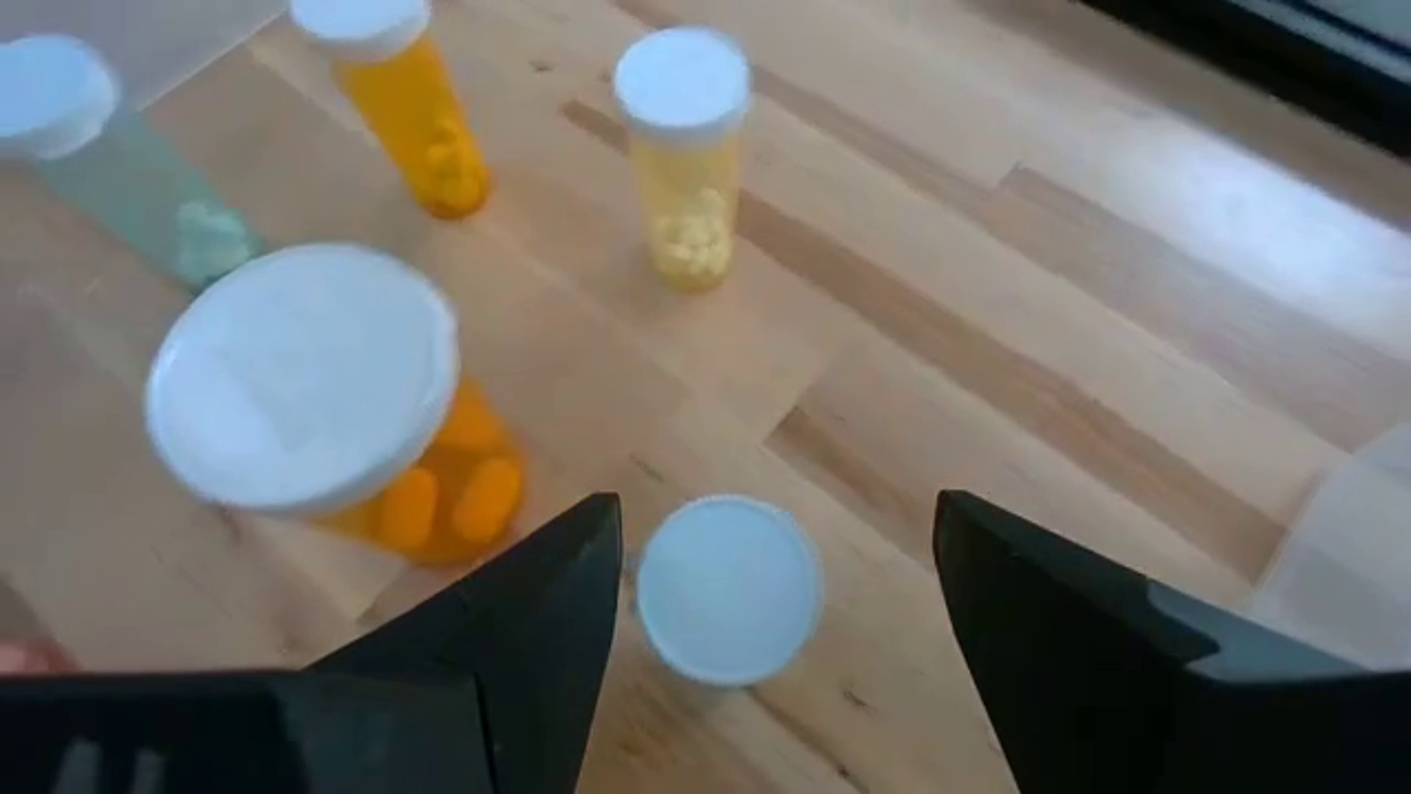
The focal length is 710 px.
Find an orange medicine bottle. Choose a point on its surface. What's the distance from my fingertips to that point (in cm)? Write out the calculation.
Where the fingertips would meet: pixel (793, 518), depth ≈ 10.9 cm
Orange medicine bottle: pixel (369, 34), depth ≈ 13.8 cm
Forward = object depth - fingertip depth = 13.8 - 10.9 = 2.9 cm
Right of the fingertips ≈ -8.0 cm
Down from the fingertips ≈ -9.0 cm
Straight-line distance = √(forward² + right² + down²) = √(2.9² + (-8.0)² + (-9.0)²) = 12.4 cm
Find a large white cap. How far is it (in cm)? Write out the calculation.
Location: (684, 69)
Edge pixels: (614, 84), (750, 84)
Apparent size = 750 - 614 = 136 px
True size ≈ 2.6 cm
Distance from the camera = focal length × true size / apparent size = 710 × 2.6 / 136 = 13.6 cm
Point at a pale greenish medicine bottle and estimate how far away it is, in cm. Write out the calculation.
Location: (111, 166)
Edge pixels: (68, 202), (153, 128)
Apparent size = √((153 - 68)² + (202 - 128)²) = 113 px
True size ≈ 2.3 cm
Distance from the camera = focal length × true size / apparent size = 710 × 2.3 / 113 = 14.5 cm
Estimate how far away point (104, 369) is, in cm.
17.8
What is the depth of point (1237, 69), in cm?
21.4
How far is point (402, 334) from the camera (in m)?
0.11
